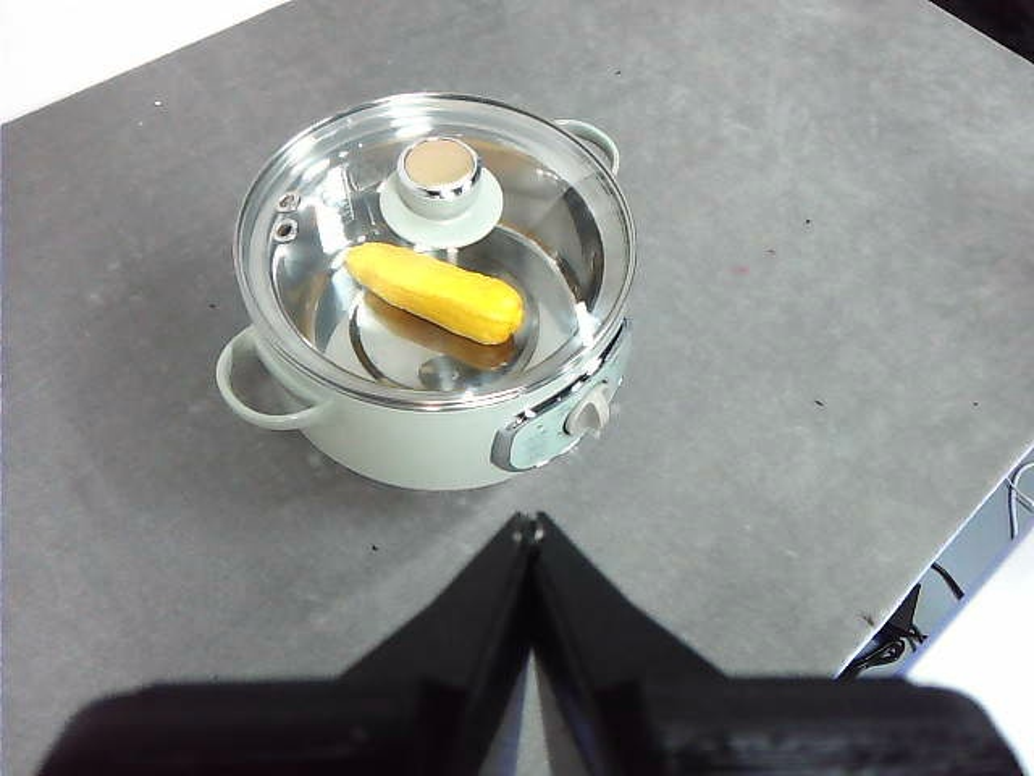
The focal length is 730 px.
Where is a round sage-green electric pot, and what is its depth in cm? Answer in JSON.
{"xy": [424, 442], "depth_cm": 42.2}
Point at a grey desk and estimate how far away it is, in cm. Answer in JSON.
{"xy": [808, 243], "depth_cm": 63.8}
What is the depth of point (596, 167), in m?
0.484
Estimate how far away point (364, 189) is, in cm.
49.6
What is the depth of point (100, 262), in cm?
59.3
